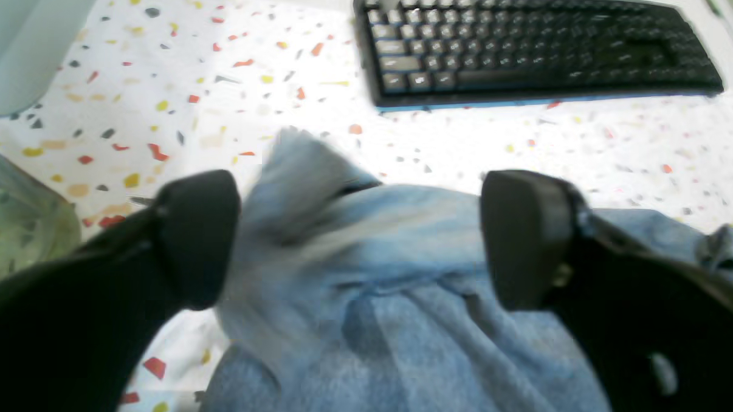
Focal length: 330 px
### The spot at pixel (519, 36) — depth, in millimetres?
335

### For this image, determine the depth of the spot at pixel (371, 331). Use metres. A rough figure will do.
0.21

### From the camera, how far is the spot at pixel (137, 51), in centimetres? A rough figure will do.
29

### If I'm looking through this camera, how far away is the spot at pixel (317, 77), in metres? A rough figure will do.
0.30

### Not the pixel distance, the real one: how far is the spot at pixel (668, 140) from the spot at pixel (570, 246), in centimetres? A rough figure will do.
38

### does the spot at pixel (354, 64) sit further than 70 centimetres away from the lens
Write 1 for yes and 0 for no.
0

